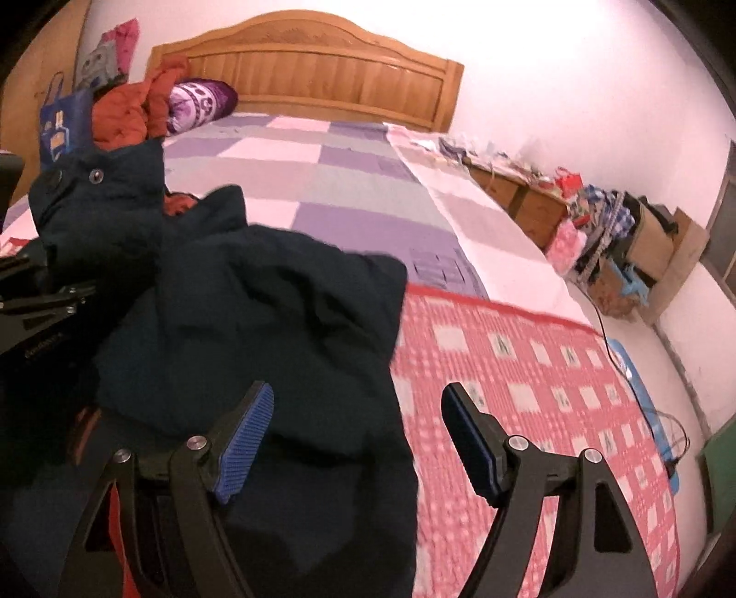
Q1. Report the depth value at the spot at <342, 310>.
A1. I'd estimate 22.2 centimetres.

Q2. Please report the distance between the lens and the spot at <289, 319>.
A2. That's 22.0 centimetres.

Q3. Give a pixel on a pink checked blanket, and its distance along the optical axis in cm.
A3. <529, 368>, 32.3 centimetres

